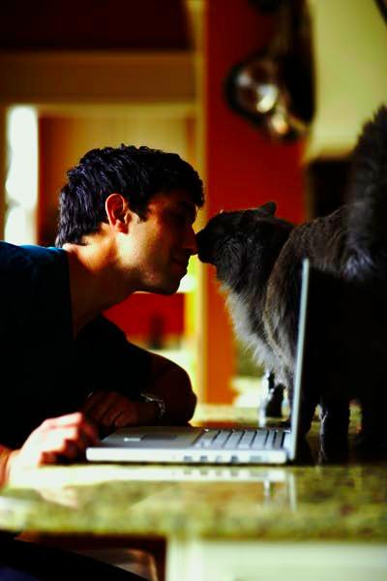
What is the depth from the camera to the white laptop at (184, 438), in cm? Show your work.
Edge pixels: (86, 460), (309, 266)
Real size parallel to the image plane ≈ 34.8 cm
Apparent size = √((309 - 86)² + (460 - 266)²) = 296 px
Focal length ≈ 1480 px
Distance = focal length × real size / apparent size = 1480 × 34.8 / 296 = 174.0 cm
